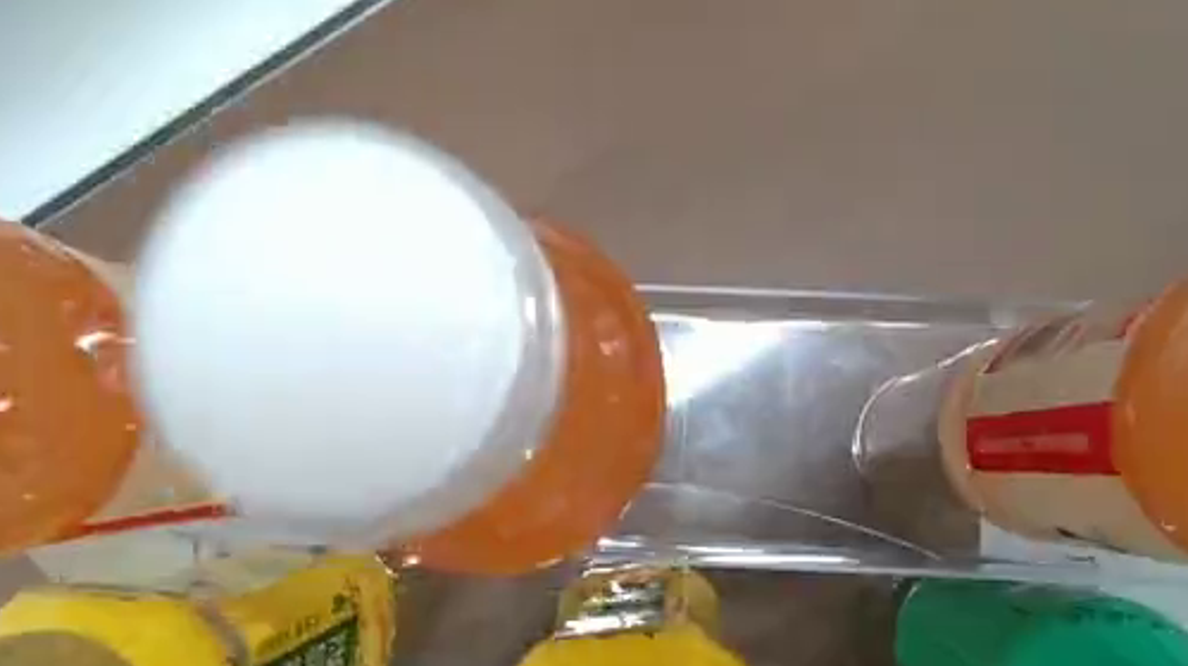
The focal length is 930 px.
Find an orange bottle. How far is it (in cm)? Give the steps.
Location: (389, 365)
Opposite edges: (358, 538), (445, 158)
Size in the image = √((445 − 358)² + (538 − 158)²) = 390 px
Physical size ≈ 3.6 cm
Depth = focal length × physical size ÷ size in the image = 930 × 3.6 ÷ 390 = 8.6 cm
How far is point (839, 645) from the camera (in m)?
0.395
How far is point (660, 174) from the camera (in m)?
0.464
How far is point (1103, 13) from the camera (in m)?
0.461
